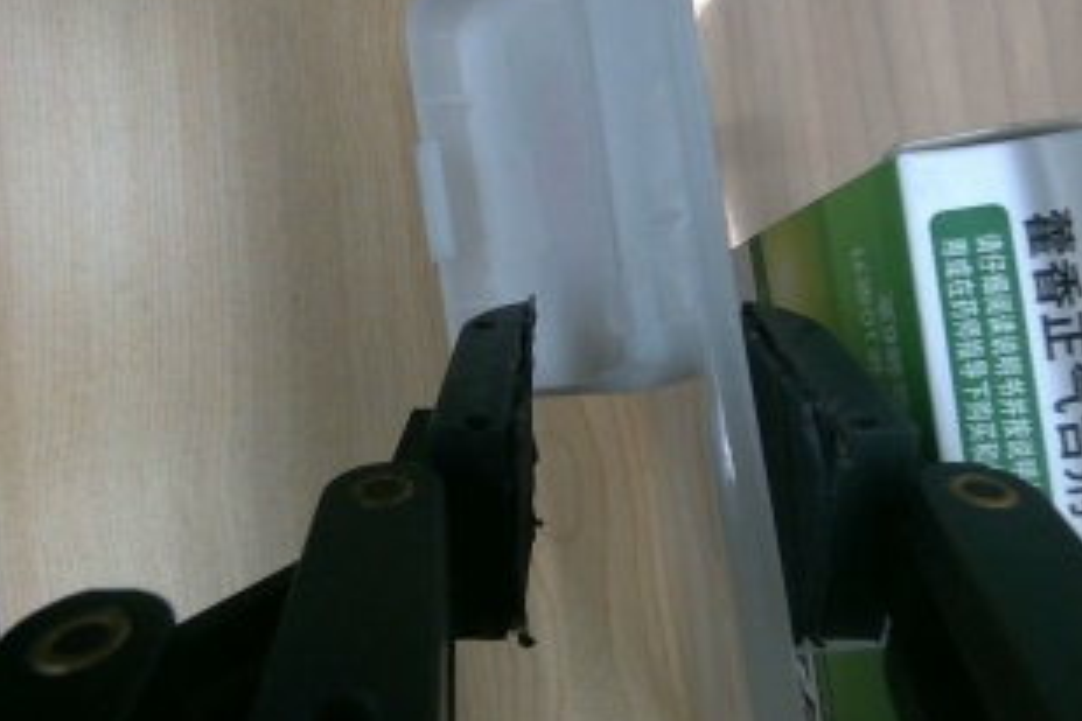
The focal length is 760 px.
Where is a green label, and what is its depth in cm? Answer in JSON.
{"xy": [996, 397], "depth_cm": 8.5}
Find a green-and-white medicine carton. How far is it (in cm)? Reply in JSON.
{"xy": [975, 260], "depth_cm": 8.4}
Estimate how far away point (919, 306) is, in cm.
8.6
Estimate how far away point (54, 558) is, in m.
0.174
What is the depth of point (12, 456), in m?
0.175
